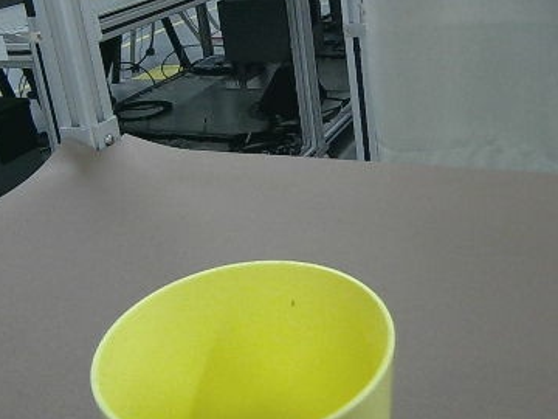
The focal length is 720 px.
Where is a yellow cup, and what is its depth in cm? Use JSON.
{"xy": [245, 373], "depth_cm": 21.0}
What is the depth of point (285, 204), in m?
0.48
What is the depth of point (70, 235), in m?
0.48
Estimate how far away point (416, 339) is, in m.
0.33
